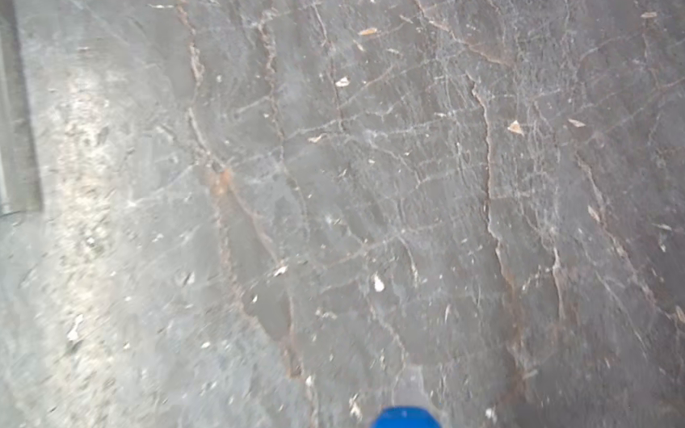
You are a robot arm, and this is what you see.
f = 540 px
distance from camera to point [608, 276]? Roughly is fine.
Somewhere near 20 cm.
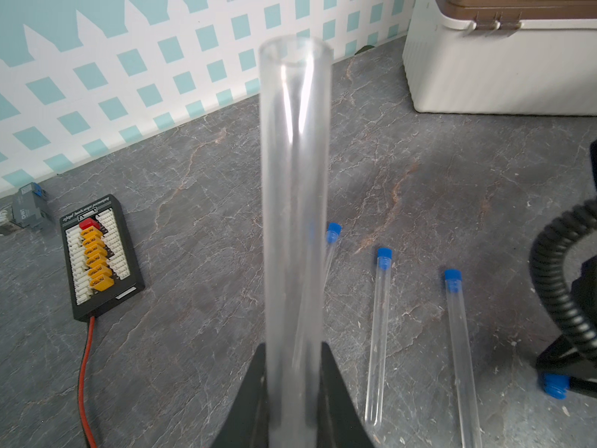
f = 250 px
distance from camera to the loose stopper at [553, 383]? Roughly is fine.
Somewhere near 23 cm.
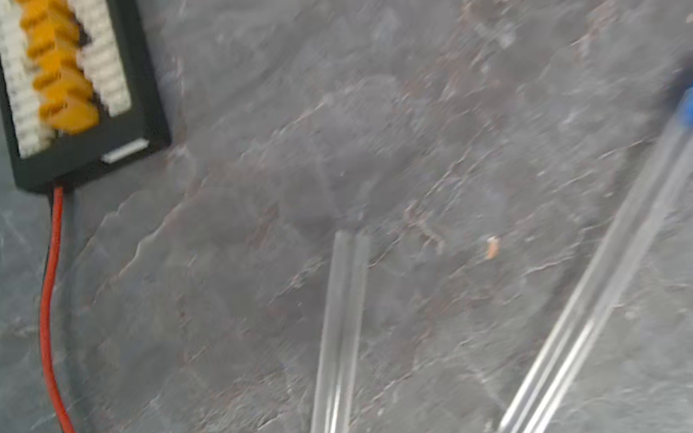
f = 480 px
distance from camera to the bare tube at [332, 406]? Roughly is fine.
Somewhere near 20 cm.
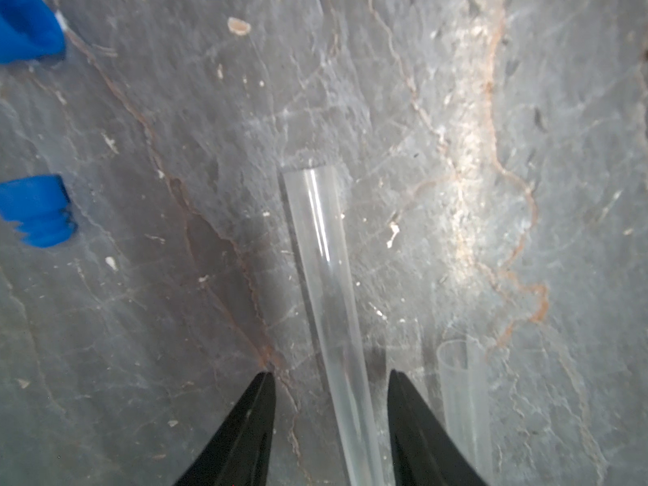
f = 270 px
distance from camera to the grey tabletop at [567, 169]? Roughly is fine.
Somewhere near 8 cm.
